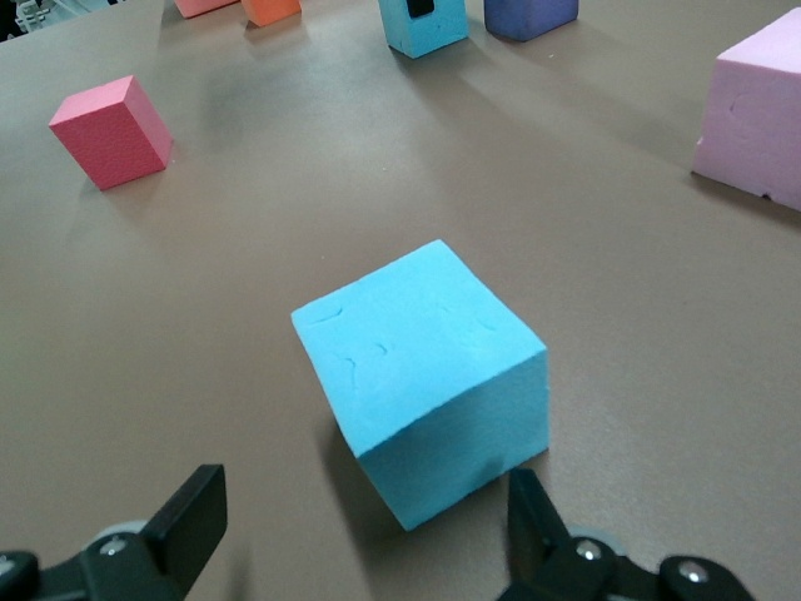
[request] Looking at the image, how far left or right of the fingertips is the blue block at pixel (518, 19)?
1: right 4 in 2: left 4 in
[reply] 1
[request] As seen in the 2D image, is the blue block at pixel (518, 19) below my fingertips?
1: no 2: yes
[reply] 1
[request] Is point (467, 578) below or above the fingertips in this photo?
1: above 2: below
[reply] 2
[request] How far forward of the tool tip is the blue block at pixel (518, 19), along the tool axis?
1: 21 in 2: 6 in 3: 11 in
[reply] 3
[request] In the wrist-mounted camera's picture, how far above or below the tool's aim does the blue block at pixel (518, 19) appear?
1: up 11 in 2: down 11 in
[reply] 1
